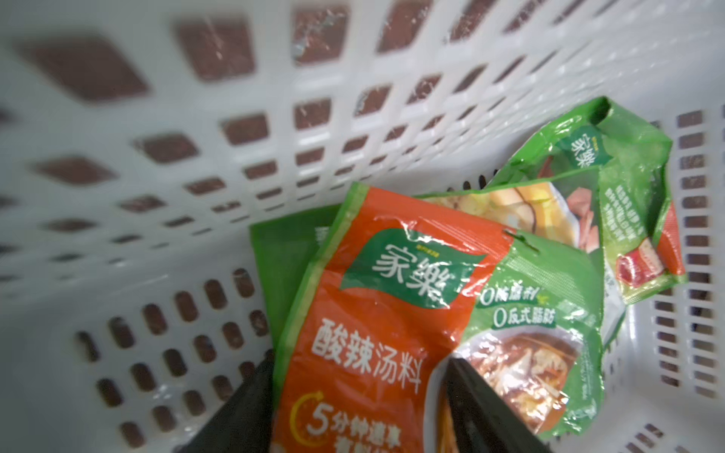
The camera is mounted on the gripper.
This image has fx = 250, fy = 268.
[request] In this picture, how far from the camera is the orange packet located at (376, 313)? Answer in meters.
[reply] 0.080 meters
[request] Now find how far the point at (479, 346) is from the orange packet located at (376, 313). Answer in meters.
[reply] 0.041 meters
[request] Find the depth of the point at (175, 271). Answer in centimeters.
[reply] 8.7 centimeters
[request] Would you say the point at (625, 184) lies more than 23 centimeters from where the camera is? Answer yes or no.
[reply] no
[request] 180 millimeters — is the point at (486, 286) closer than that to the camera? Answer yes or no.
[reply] yes
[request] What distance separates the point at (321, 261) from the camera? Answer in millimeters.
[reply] 80 millimeters
